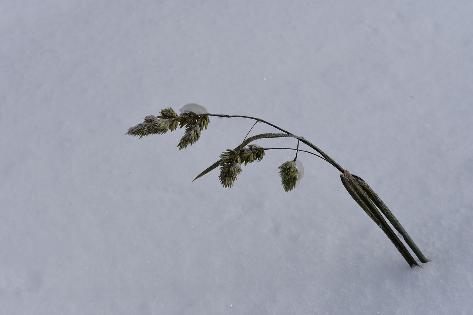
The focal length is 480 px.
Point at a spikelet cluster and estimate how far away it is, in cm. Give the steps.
Position in the image: (172, 125)
Opposite edges: (128, 128), (208, 125)
Apparent size = sqrt((208 - 128)^2 + (128 - 125)^2) = 80 px
True size ≈ 4.1 cm
Distance = focal length * true size / apparent size = 480 * 4.1 / 80 = 24.6 cm
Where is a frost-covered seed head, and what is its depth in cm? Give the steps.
Position in the image: (229, 168)
Opposite edges: (226, 188), (231, 150)
Apparent size = sqrt((231 - 226)^2 + (188 - 150)^2) = 38 px
True size ≈ 2.0 cm
Distance = focal length * true size / apparent size = 480 * 2.0 / 38 = 25.3 cm
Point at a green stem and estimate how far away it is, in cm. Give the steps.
Position in the image: (375, 214)
Opposite edges: (343, 173), (415, 265)
Apparent size = sqrt((415 - 343)^2 + (265 - 173)^2) = 117 px
True size ≈ 6.4 cm
Distance = focal length * true size / apparent size = 480 * 6.4 / 117 = 26.3 cm
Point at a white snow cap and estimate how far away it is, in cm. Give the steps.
Position in the image: (194, 109)
Opposite edges: (179, 109), (206, 109)
Apparent size = 206 - 179 = 27 px
True size ≈ 1.5 cm
Distance = focal length * true size / apparent size = 480 * 1.5 / 27 = 26.7 cm
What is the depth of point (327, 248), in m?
0.338
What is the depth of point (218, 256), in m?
0.345
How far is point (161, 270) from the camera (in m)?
0.344
